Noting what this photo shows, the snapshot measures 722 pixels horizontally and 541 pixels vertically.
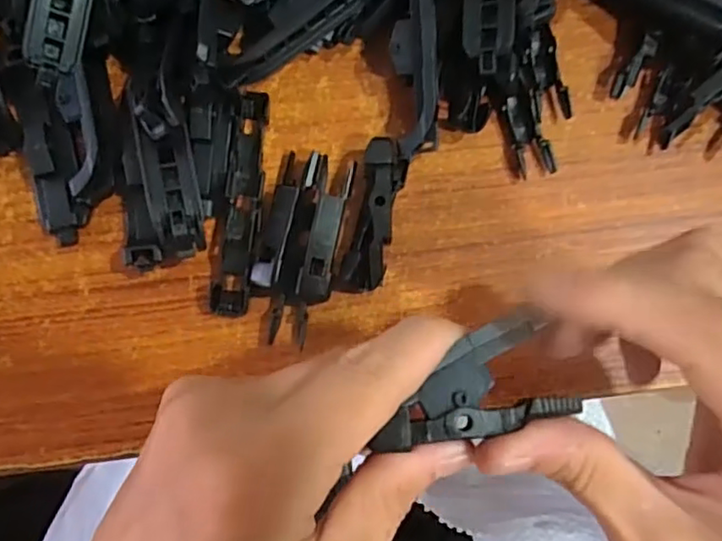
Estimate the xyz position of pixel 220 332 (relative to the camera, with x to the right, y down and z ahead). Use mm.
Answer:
(-54, 24, 237)

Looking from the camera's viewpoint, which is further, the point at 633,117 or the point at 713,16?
the point at 633,117

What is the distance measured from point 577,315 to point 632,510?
0.182 feet

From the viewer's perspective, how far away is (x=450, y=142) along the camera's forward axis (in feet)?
0.819

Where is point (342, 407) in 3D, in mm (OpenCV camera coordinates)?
(-4, 30, 134)

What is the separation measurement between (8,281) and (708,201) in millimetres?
279

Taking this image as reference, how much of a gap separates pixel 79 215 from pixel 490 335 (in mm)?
167

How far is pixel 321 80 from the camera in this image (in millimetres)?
252

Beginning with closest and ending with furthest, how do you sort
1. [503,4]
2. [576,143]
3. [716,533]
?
[716,533] → [503,4] → [576,143]

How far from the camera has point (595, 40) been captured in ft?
0.842

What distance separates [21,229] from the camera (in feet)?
0.790

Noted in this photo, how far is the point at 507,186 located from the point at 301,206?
3.29 inches

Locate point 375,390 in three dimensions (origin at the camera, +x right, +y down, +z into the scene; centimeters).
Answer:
(0.3, 2.7, 13.9)

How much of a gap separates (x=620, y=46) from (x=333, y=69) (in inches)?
4.71

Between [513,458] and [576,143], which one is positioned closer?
[513,458]

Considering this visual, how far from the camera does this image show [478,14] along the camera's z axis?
0.748 feet

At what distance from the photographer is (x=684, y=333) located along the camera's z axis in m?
0.129

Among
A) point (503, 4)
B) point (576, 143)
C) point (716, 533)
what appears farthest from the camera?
point (576, 143)

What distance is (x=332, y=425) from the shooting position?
131mm

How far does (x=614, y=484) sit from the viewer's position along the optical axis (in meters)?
0.154

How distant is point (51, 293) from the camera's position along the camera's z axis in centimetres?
23.8

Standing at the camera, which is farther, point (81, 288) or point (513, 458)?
point (81, 288)

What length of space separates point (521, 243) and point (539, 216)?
1.3cm
